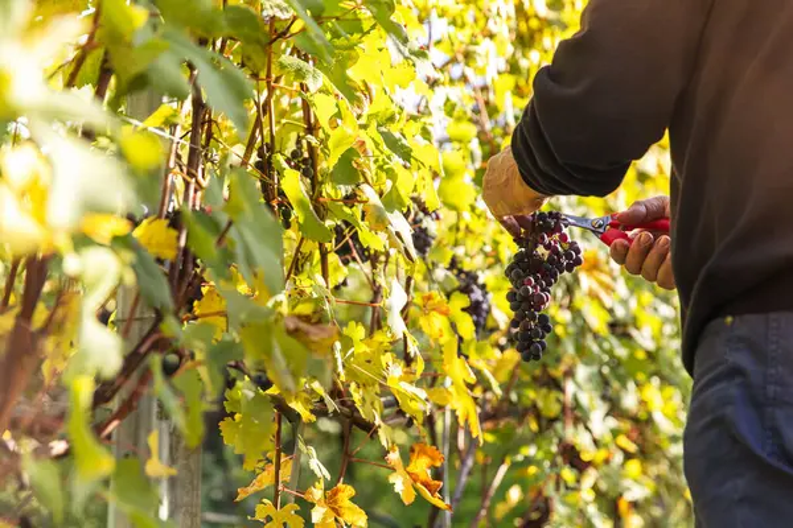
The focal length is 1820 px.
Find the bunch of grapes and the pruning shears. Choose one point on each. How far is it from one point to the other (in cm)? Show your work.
Bunch of grapes: pixel (538, 280), depth ≈ 220.9 cm
Pruning shears: pixel (615, 227), depth ≈ 215.6 cm
Offset in the image plane ≈ 10.7 cm
Depth offset = 220.9 − 215.6 = 5.3 cm
Straight-line distance = √(offset in the image plane² + depth offset²) = √(10.7² + 5.3²) = 11.9 cm
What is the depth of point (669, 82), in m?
1.722
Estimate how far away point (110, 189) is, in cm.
128.0
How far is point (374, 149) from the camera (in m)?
2.022
